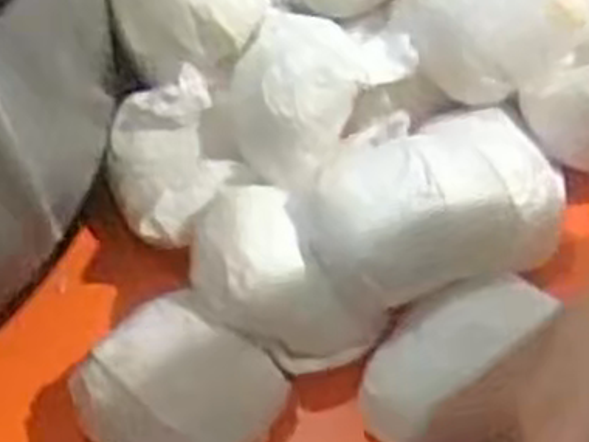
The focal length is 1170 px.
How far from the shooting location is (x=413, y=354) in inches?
20.24

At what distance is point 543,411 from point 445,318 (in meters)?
0.163

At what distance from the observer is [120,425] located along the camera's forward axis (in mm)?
512

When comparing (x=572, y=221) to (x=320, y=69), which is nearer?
(x=320, y=69)

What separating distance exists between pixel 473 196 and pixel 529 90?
92 millimetres

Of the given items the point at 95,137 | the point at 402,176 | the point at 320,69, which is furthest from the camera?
the point at 95,137

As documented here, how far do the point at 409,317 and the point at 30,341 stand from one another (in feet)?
0.657

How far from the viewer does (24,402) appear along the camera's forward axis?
23.17 inches

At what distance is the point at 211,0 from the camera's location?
56.4cm

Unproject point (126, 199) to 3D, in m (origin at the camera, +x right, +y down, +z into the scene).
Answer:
(-0.083, -0.011, 0.576)

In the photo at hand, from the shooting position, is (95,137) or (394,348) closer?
(394,348)

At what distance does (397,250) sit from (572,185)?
142 millimetres

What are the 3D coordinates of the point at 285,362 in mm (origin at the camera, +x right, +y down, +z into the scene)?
(-4, 65, 538)

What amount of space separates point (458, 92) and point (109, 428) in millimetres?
235

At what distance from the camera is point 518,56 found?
565 mm

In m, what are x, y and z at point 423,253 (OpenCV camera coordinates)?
(0.056, 0.014, 0.506)

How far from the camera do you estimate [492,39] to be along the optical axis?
564 mm

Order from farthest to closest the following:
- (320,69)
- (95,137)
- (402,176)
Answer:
(95,137) > (320,69) > (402,176)

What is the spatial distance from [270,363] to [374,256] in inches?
2.94

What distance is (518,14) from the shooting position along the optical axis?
56.9cm

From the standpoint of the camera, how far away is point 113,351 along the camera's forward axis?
1.682ft

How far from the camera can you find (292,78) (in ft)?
1.744
